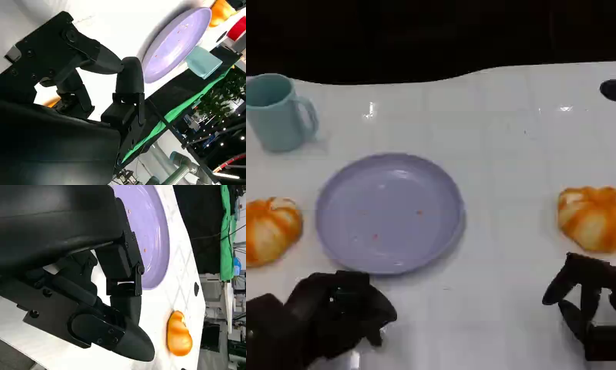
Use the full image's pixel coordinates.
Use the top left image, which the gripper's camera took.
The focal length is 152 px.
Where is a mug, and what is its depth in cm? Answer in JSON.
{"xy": [203, 63], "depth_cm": 47.5}
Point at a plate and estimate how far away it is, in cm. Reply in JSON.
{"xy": [176, 42], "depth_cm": 35.8}
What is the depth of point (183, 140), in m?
0.829
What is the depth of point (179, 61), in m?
0.419
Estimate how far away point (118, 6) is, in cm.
17.2
